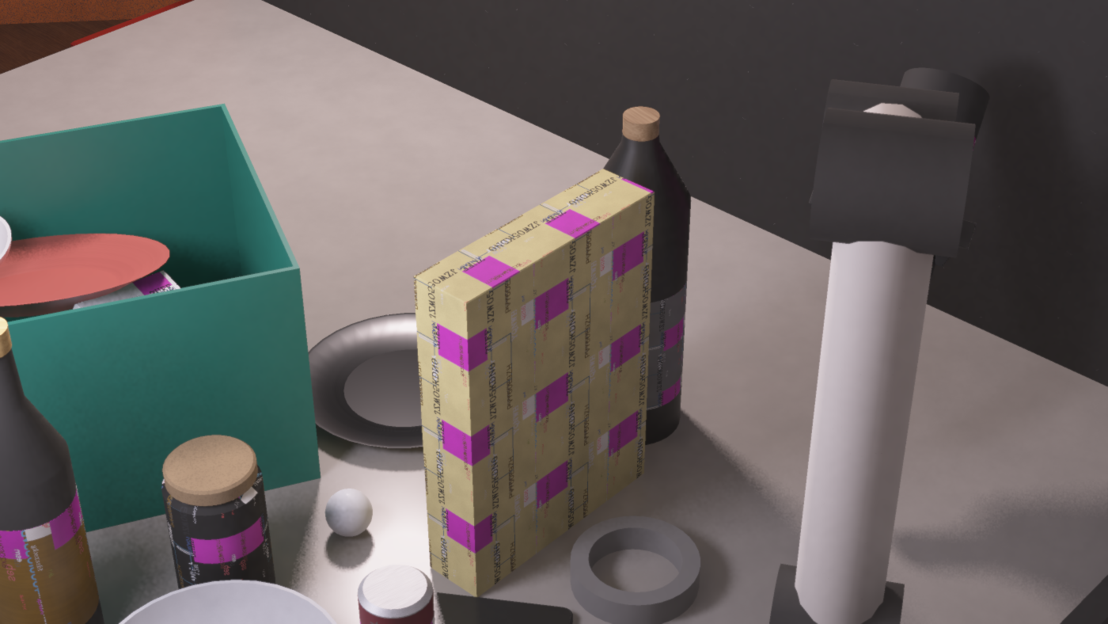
The ball at <348, 512> is how far from the camera (m)?
Answer:
About 1.44 meters from the camera.
Check whether the distance from the camera to the point at <711, 560> is below 0.91 meters. (Y/N)
Answer:
N
How far does the camera sit from the box at <534, 376> (m)?
Answer:
Approximately 1.34 meters.
Distance of the point at <873, 606> from the lens (m)?
Answer:
Estimated at 1.19 meters.
If I'm looking through this camera, how far away is the point at <559, 447> (m)?
Answer:
Approximately 1.41 meters.
Depth estimate for the jar at <217, 512>, please. Give it in m.
Answer:
Roughly 1.31 meters from the viewpoint.
The point at <728, 385> and the point at <212, 487>: which one is nearer to the camera?
Answer:
The point at <212, 487>, it seems.
Report the depth value at the point at <485, 389>. Give it in m.
Answer:
Close to 1.30 meters.
